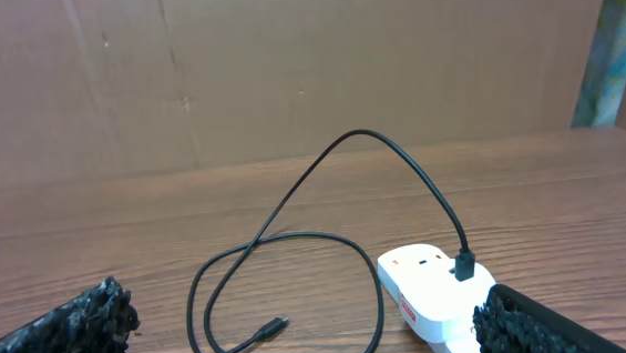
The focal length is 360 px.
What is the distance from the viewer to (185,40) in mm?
556

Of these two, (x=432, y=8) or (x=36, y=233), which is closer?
(x=36, y=233)

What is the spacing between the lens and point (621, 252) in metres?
0.357

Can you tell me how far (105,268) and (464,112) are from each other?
59.2 centimetres

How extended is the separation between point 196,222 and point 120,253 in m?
0.097

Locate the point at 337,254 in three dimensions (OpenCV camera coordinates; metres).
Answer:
(0.027, 0.085, 0.394)

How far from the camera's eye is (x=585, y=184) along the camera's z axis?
1.560 feet

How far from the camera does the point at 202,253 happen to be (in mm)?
419

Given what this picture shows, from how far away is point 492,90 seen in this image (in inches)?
24.21

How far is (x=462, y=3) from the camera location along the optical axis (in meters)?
0.553

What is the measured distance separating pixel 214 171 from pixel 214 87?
0.466 feet

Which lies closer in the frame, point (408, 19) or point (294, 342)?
point (294, 342)

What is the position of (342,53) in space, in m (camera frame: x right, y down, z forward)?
(0.048, -0.197, 0.577)

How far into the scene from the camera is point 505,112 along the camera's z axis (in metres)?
0.634

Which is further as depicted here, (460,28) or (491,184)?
(460,28)

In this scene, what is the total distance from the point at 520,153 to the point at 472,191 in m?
0.157

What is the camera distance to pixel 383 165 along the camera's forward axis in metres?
0.581
